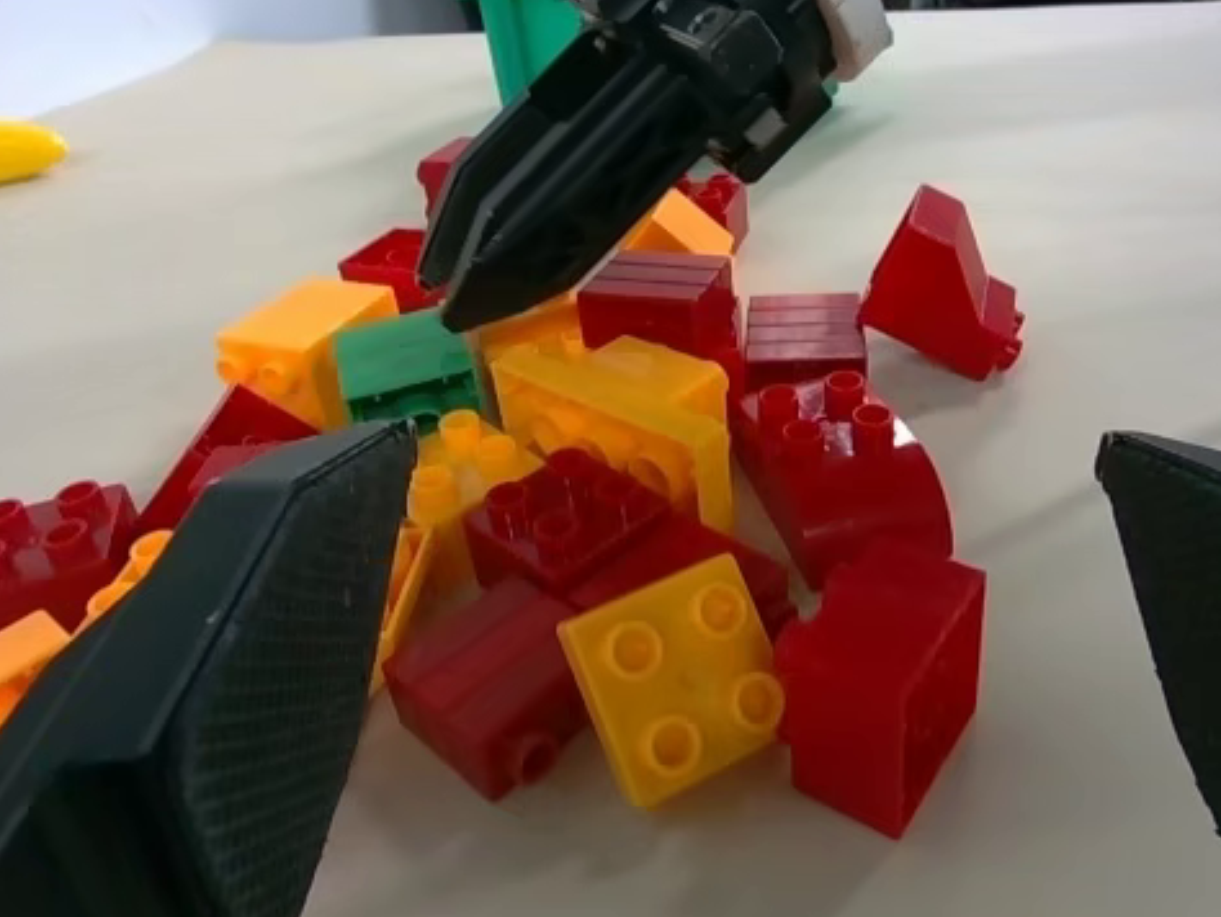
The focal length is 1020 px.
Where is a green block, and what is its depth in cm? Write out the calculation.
Location: (403, 361)
Endpoints: (338, 388), (471, 355)
Apparent size = √((471 - 338)² + (388 - 355)²) = 137 px
Actual size ≈ 3.4 cm
Distance = focal length · actual size / apparent size = 1020 · 3.4 / 137 = 25.3 cm
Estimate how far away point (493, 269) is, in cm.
23.0
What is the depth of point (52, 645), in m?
0.182
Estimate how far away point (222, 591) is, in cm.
6.6
